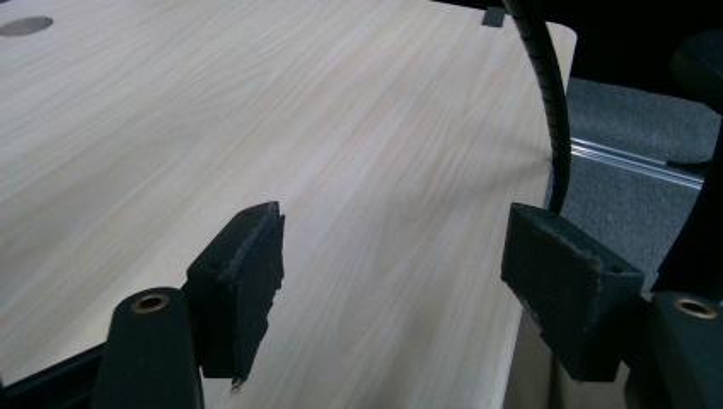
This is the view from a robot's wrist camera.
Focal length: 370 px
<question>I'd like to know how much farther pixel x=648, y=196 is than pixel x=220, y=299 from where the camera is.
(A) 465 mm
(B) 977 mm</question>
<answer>(B)</answer>
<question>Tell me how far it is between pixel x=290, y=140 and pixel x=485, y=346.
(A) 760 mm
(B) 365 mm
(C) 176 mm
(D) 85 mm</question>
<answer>(C)</answer>
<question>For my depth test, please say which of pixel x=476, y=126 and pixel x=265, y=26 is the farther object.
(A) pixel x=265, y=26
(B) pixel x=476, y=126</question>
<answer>(A)</answer>
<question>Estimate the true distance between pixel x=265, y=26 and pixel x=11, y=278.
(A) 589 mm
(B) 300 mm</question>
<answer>(B)</answer>
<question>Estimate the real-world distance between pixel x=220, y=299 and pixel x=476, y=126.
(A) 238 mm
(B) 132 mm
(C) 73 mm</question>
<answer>(A)</answer>
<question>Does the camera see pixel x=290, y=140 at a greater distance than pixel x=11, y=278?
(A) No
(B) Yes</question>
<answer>(B)</answer>
